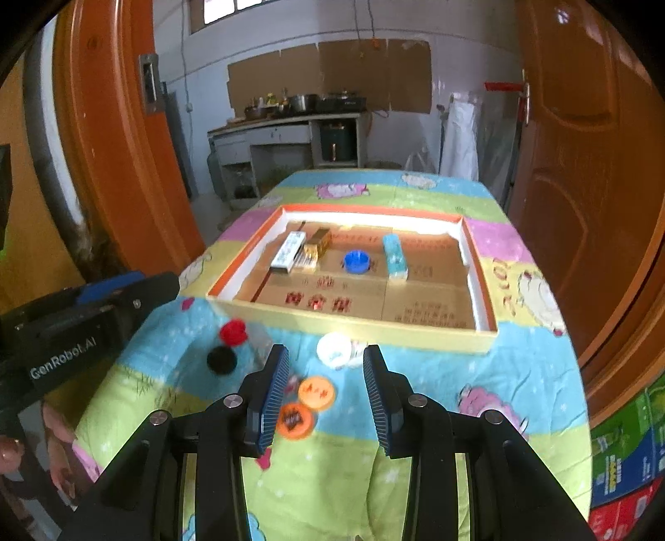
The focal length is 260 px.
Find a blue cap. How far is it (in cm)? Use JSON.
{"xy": [356, 262], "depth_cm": 30.7}
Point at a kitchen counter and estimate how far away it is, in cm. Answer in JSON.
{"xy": [287, 125], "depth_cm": 150.5}
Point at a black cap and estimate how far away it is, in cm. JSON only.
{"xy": [221, 360], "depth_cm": 22.3}
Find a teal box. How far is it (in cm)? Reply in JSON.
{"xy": [394, 261], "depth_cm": 30.0}
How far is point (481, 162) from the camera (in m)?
1.305
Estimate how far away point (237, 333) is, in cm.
24.7
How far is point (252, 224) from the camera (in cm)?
44.4
